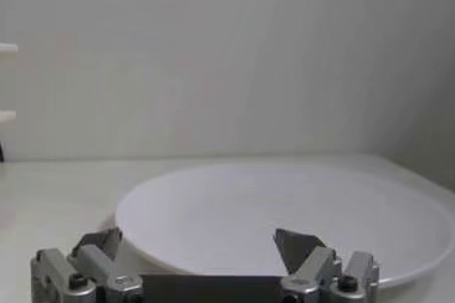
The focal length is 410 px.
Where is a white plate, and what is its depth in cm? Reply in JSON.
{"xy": [202, 215], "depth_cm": 44.8}
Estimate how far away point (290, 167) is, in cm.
55.6
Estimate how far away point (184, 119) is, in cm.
71.3
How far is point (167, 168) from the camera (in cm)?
66.8
